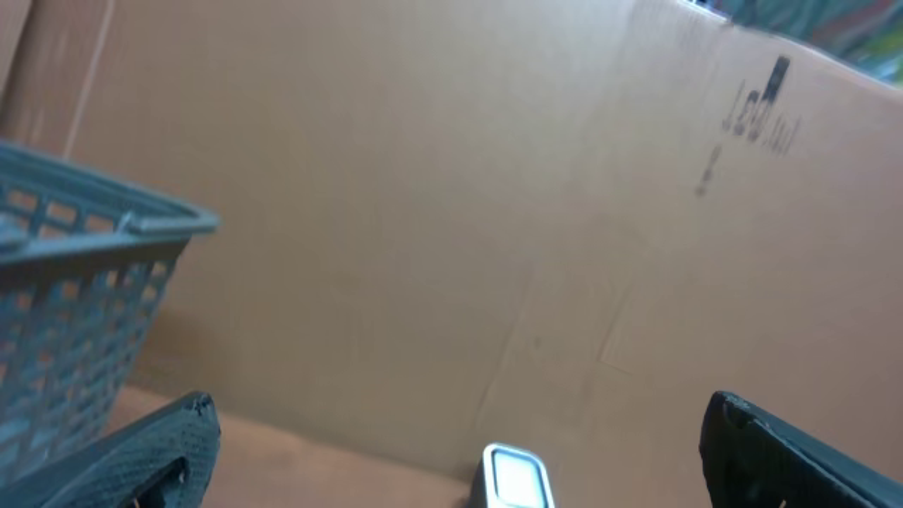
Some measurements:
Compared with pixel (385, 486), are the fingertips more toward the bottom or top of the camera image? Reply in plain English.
The fingertips are nearer the top of the camera image than pixel (385, 486).
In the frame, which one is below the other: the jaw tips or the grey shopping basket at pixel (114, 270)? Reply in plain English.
The jaw tips appear below the grey shopping basket at pixel (114, 270) in the frame.
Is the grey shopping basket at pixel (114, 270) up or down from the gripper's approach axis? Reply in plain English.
To aim directly at the grey shopping basket at pixel (114, 270), the end effector must shift, in its own frame, down.
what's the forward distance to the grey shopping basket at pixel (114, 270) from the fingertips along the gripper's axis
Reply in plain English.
The gripper's remaining advance to be level with the grey shopping basket at pixel (114, 270) is 0.182 meters.
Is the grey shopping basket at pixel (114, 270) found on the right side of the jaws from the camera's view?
no
